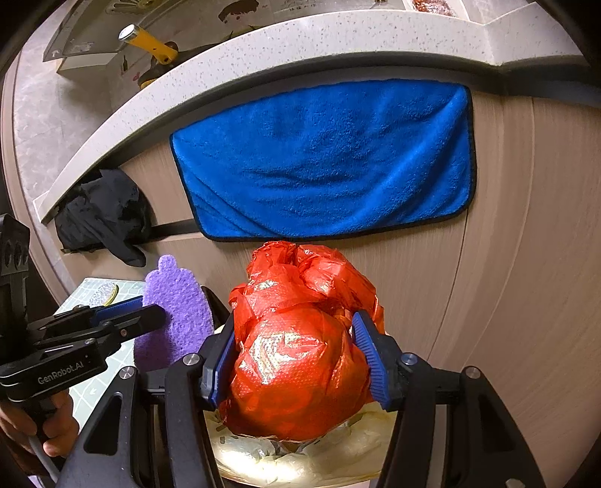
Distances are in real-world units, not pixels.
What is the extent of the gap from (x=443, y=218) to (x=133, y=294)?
22.17 inches

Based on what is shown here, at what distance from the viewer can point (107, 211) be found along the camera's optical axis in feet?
1.00

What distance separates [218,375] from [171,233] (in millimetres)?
347

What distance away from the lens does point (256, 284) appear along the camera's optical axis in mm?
106

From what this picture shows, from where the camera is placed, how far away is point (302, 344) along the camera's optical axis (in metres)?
0.08

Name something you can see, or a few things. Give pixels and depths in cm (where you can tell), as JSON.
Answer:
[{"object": "sponge", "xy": [177, 312], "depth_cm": 15.7}, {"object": "bin", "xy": [301, 458]}]

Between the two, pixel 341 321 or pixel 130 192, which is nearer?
pixel 341 321

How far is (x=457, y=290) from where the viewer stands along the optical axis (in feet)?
0.92

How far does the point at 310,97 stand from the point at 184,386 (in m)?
0.25

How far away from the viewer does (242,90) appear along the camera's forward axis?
0.681 feet

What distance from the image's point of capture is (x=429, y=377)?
63mm

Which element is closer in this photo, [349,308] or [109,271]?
[349,308]

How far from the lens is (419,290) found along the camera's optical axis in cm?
29.6

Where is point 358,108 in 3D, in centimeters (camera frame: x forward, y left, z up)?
(18.8, -5.8, 14.3)

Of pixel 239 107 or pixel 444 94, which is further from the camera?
pixel 239 107

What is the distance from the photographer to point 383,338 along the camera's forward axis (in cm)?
8.8

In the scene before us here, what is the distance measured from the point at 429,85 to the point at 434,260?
0.21 metres

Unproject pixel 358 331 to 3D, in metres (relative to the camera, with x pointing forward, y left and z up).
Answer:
(0.101, -0.028, -0.036)
